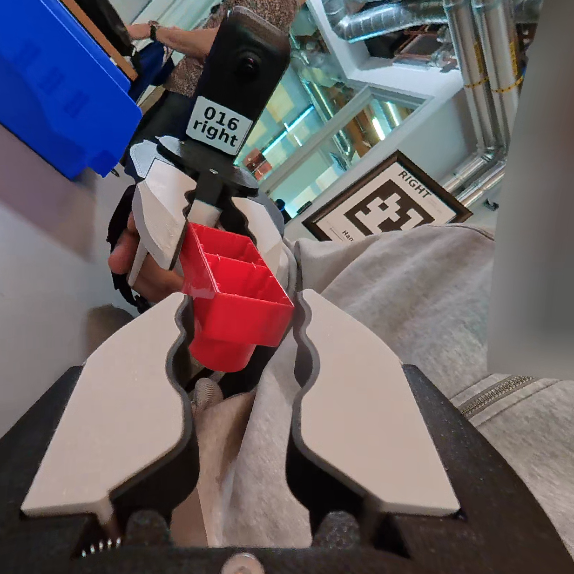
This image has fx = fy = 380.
**What is the depth separation between the spot at (407,307) and the spot at (325,1), the farther of the two? Report lengths in centimetres. Format: JSON**
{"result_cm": 343.3}

**What is the depth separation between the spot at (230,150) and the spot at (451,273), the farther of the two? Report lengths in centimetres. Format: JSON**
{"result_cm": 7.7}

**What is the depth separation between the spot at (515,426) and the spot at (428,200), the farther of the two? Report lengths in centimetres. Format: JSON**
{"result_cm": 71.2}

**Depth of the spot at (50,119) from the viewer? Report lengths in centimetres. Format: JSON**
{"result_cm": 34.0}

